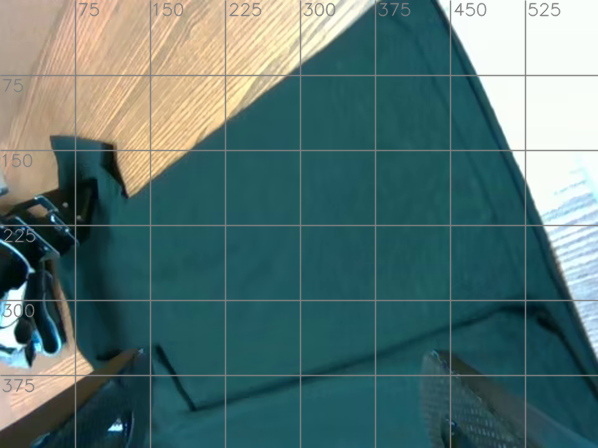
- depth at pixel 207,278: 41.7 cm.
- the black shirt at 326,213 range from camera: 32.1 cm.
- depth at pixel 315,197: 32.4 cm.
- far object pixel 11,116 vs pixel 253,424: Pixel 11,116.
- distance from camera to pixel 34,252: 44.2 cm.
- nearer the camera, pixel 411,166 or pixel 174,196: Pixel 411,166.
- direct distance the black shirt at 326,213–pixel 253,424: 24.6 cm.
